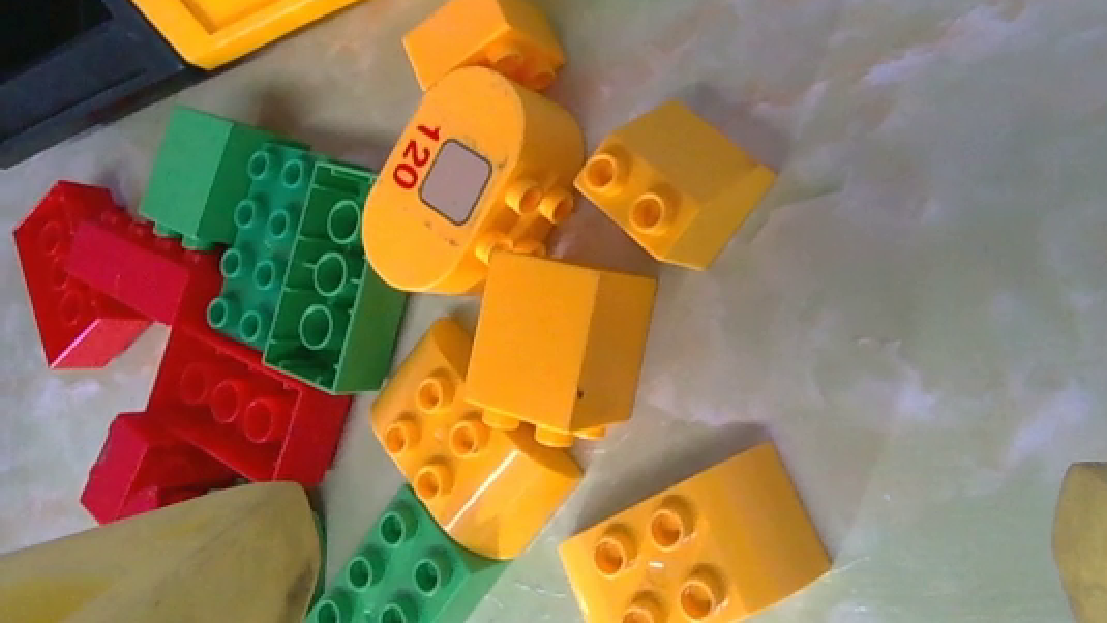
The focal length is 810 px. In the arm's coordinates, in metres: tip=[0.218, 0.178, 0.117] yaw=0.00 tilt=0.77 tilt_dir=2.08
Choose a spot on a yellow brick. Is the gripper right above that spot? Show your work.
Yellow brick: at (700, 557)
Spot straight below the gripper: (880, 439)
Error right in the picture ≈ -0.038 m
Error up in the picture ≈ -0.025 m
Picture right, in the arm's axes = (cos(yaw), sin(yaw)) = (cos(0.00), sin(0.00)) = (1.000, 0.000)
Picture up, in the arm's axes = (-sin(yaw), cos(yaw)) = (0.000, 1.000)
Move = error right × picture right + error up × picture up = -0.038 × (1.000, 0.000) + (-0.025) × (0.000, 1.000) = (-0.038, -0.025) m
New position = tip + move = (0.218, 0.178) + (-0.038, -0.025) = (0.180, 0.153) m
Length of the move = √((-0.038)² + (-0.025)²) = 0.045 m
Lined up (within 0.02 m)? 0.045 ≥ 0.02, so no
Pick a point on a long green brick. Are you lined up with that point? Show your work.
Long green brick: at (406, 590)
Spot straight below the gripper: (880, 439)
Error right in the picture ≈ -0.121 m
Error up in the picture ≈ -0.039 m
Picture right, in the arm's axes = (cos(yaw), sin(yaw)) = (cos(0.00), sin(0.00)) = (1.000, 0.000)
Picture up, in the arm's axes = (-sin(yaw), cos(yaw)) = (0.000, 1.000)
Move = error right × picture right + error up × picture up = -0.121 × (1.000, 0.000) + (-0.039) × (0.000, 1.000) = (-0.121, -0.039) m
New position = tip + move = (0.218, 0.178) + (-0.121, -0.039) = (0.097, 0.139) m
Length of the move = √((-0.121)² + (-0.039)²) = 0.127 m
Lined up (within 0.02 m)? 0.127 ≥ 0.02, so no
